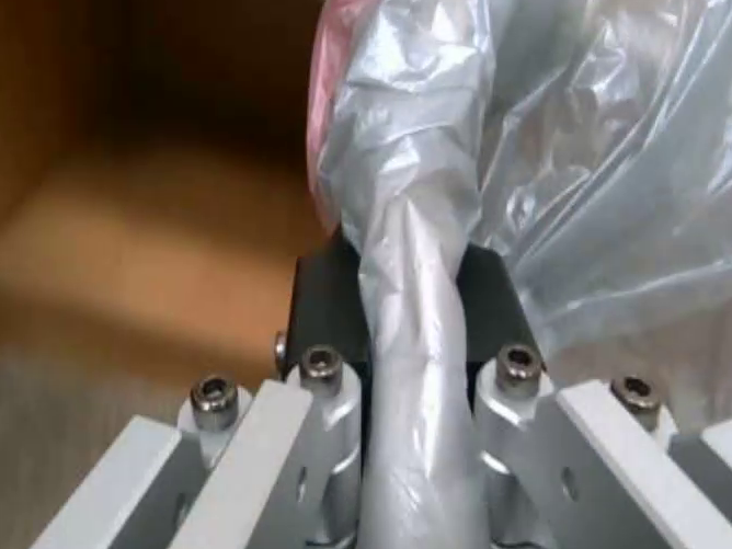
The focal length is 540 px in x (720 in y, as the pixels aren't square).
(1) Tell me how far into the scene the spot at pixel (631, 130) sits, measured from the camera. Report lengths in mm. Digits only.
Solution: 134
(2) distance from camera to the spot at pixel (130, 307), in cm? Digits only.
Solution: 40.5
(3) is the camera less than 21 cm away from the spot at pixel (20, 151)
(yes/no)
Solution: no
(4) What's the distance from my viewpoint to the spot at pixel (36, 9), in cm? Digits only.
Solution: 38.2
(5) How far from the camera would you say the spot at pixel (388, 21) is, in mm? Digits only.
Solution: 120
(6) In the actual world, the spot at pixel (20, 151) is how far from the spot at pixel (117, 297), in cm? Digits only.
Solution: 11.7
